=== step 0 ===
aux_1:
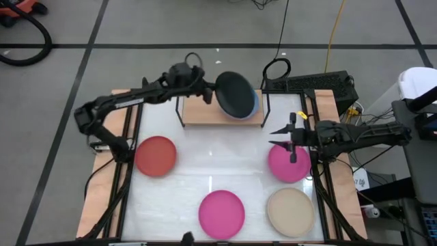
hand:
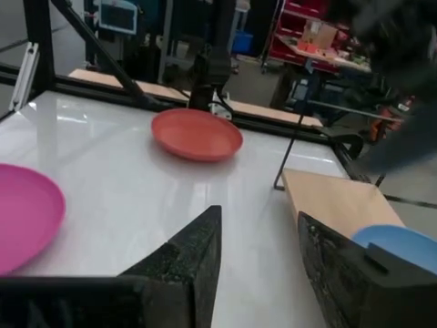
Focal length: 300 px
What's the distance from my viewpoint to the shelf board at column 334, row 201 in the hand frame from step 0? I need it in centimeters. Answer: Roughly 48.4 cm
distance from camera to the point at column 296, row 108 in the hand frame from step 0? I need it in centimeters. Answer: Roughly 284.3 cm
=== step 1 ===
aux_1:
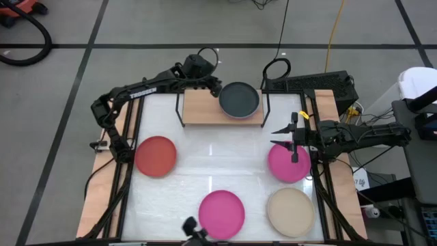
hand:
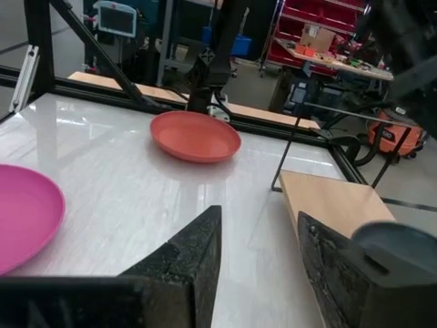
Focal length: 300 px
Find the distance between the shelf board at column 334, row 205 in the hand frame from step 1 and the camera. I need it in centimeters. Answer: Roughly 48.6 cm
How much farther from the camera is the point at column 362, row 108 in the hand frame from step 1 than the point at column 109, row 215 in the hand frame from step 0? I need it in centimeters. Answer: 251.4 cm
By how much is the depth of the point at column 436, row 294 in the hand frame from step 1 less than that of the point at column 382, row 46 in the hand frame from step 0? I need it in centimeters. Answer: 24.9 cm
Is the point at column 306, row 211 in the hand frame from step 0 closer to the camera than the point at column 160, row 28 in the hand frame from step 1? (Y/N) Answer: Y
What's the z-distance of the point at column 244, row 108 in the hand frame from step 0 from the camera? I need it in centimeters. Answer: Roughly 82.9 cm
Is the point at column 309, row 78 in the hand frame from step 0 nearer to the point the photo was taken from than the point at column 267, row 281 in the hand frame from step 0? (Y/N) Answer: N
